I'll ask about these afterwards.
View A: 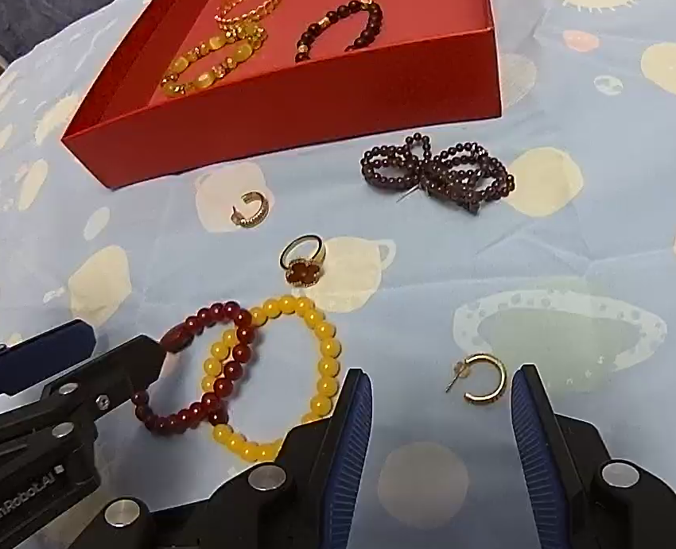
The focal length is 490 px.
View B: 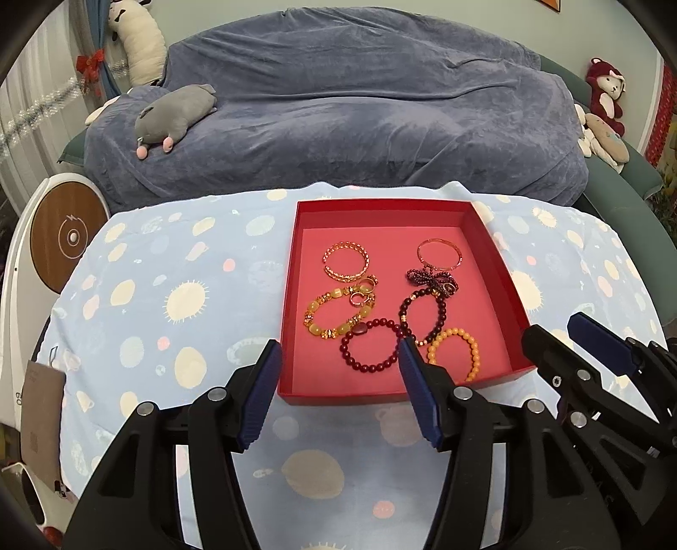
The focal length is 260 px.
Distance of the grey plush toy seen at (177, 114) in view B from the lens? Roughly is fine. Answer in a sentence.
The range from the camera to the grey plush toy seen at (177, 114) in view B is 71 cm.
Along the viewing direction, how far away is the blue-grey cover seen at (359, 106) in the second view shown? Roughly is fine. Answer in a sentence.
From the look of it, the blue-grey cover seen at (359, 106) in the second view shown is 83 cm from the camera.
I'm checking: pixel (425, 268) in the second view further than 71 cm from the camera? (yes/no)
no
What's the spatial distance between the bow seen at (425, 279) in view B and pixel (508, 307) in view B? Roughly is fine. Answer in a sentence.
The direct distance between the bow seen at (425, 279) in view B and pixel (508, 307) in view B works out to 11 cm.
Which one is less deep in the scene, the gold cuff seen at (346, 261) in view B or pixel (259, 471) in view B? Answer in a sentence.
Comparing the gold cuff seen at (346, 261) in view B with pixel (259, 471) in view B, the nearer to the camera is pixel (259, 471) in view B.
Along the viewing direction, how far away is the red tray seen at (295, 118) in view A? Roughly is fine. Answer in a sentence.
The depth of the red tray seen at (295, 118) in view A is 22 cm.
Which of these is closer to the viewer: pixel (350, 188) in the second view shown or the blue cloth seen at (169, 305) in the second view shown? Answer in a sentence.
Looking at pixel (350, 188) in the second view shown and the blue cloth seen at (169, 305) in the second view shown, what sits nearer the lens is the blue cloth seen at (169, 305) in the second view shown.
